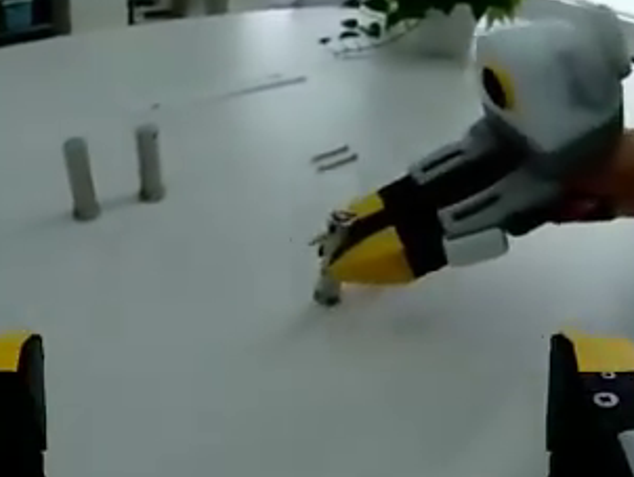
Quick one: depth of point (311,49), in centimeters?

84.1 cm from the camera.

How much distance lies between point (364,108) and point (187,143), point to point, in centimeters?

I get 25.3 cm.

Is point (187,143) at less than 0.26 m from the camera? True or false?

False.

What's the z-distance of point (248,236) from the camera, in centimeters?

Roughly 34.0 cm.

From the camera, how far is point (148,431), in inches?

Roughly 7.8 in.

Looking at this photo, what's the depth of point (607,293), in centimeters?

30.6 cm.

